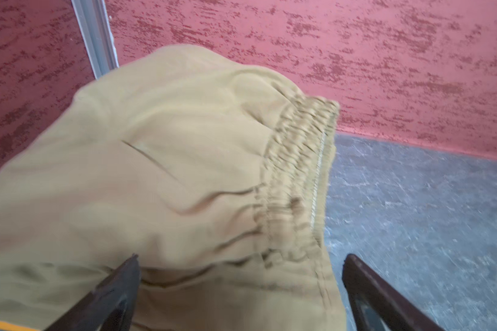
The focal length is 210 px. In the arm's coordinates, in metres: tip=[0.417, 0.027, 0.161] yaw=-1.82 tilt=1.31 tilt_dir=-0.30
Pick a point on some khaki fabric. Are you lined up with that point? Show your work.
Khaki fabric: at (173, 174)
Going straight down, the gripper lands at: (218, 318)
Error right in the image ≈ -0.050 m
Error up in the image ≈ 0.082 m
Image right, in the arm's axes = (cos(yaw), sin(yaw)) = (cos(-1.82), sin(-1.82)) = (-0.247, -0.969)
Image up, in the arm's axes = (-sin(yaw), cos(yaw)) = (0.969, -0.247)
Move = error right · image right + error up · image up = -0.050 · (-0.247, -0.969) + 0.082 · (0.969, -0.247) = (0.092, 0.028) m
New position = tip + move = (0.417, 0.027) + (0.092, 0.028) = (0.509, 0.055) m
Length of the move = √(0.092² + 0.028²) = 0.096 m
Lined up (within 0.02 m)? 0.096 ≥ 0.02, so no
